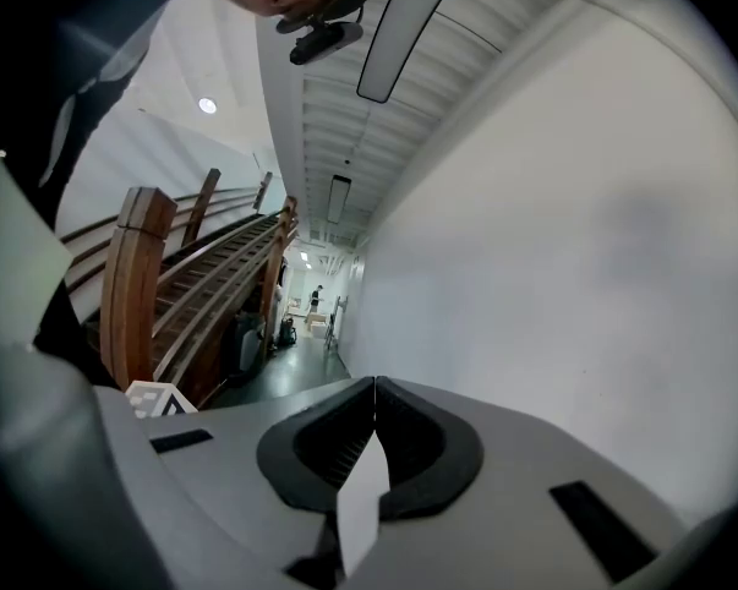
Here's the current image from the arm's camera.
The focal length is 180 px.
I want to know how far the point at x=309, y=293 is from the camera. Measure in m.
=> Around 3.774 m.
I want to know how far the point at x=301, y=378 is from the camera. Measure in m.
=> Around 2.338 m.
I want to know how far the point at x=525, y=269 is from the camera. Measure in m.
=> Around 0.438 m.
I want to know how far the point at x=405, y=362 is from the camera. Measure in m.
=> Around 1.047 m.
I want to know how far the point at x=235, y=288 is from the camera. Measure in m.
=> Around 1.727 m.
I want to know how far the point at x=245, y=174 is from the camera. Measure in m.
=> Around 2.720 m.
